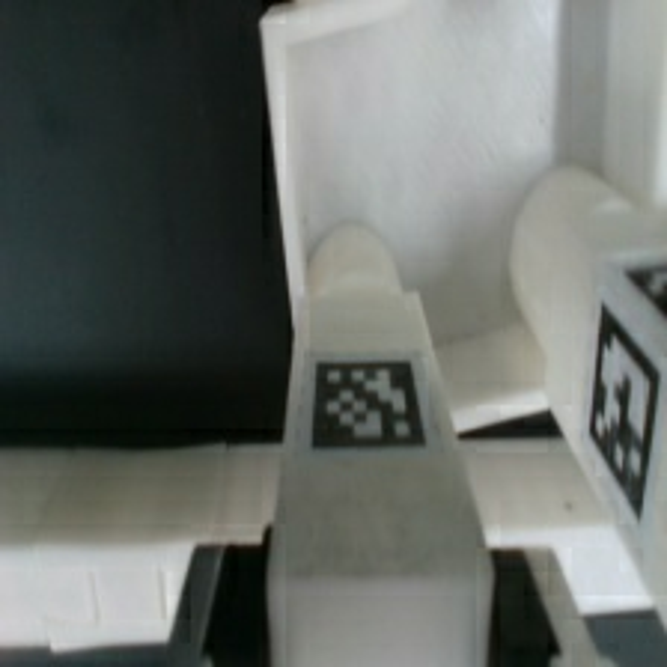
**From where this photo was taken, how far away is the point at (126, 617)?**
approximately 0.145 metres

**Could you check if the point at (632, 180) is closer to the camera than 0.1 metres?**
no

